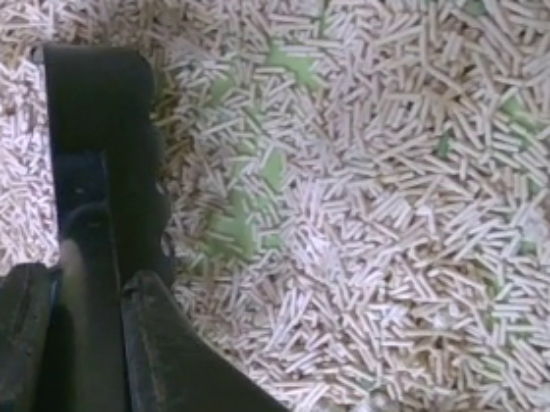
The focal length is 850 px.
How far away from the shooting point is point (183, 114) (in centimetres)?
22.9

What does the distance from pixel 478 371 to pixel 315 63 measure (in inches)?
3.01

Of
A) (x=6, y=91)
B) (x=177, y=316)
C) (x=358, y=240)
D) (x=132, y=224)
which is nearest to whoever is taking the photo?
(x=177, y=316)

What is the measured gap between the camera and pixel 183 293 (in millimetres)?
256

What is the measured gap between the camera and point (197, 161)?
0.231 metres

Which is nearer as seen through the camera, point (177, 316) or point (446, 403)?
point (177, 316)

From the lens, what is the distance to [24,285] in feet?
0.406

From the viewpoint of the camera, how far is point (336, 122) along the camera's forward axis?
19.7 cm

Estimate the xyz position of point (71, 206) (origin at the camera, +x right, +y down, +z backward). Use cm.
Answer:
(-4.2, 0.0, -17.2)

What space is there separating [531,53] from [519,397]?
73mm

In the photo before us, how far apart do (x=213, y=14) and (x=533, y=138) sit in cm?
8.1

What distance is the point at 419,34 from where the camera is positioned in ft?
0.579

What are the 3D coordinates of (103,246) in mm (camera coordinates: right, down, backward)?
(-31, 7, -152)

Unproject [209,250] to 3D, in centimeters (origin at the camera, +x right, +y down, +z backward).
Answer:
(-1.9, 1.2, -24.1)

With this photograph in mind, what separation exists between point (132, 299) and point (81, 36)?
0.452 ft

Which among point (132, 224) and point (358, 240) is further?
point (358, 240)

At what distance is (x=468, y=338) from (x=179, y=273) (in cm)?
8.9

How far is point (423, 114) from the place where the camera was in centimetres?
18.3

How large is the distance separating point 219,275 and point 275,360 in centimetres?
2.8

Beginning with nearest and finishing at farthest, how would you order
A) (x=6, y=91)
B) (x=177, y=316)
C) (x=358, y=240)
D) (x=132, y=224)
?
1. (x=177, y=316)
2. (x=132, y=224)
3. (x=358, y=240)
4. (x=6, y=91)

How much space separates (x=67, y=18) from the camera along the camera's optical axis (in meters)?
0.239

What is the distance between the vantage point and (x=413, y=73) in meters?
0.180
